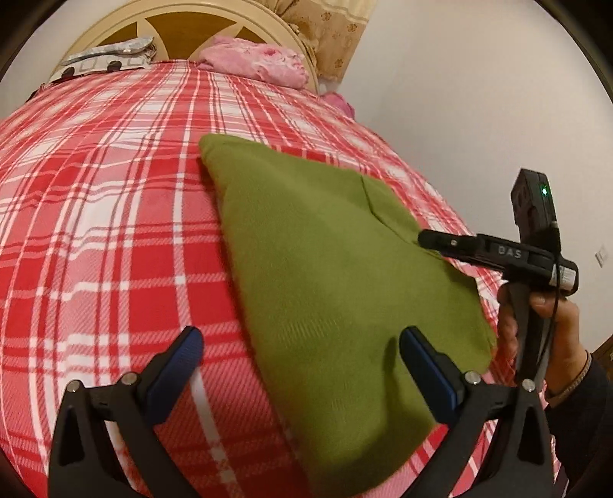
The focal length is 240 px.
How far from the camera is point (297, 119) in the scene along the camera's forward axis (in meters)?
0.48

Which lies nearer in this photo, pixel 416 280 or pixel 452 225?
pixel 416 280

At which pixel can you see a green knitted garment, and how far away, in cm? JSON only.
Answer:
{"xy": [329, 276], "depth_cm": 12.9}

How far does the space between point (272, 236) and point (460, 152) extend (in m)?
1.54

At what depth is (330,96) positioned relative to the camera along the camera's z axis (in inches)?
50.62

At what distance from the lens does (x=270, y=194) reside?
157 mm

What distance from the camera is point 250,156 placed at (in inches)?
7.40

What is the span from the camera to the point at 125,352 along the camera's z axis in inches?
3.83

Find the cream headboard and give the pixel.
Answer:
(161, 23)

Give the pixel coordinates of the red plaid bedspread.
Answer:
(95, 238)

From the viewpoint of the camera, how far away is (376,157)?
491 mm

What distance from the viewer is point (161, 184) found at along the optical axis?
189 mm

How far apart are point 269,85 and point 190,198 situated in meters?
0.92

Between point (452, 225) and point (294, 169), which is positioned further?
point (452, 225)

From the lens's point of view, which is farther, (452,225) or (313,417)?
(452,225)

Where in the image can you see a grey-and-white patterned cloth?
(103, 57)

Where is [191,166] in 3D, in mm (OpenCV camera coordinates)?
(-118, -103, 221)

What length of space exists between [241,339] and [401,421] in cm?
10.2

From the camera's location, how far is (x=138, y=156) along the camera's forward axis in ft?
0.66

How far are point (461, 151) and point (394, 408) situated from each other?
1571mm

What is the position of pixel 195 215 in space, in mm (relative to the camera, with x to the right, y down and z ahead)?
(-88, -39, 182)
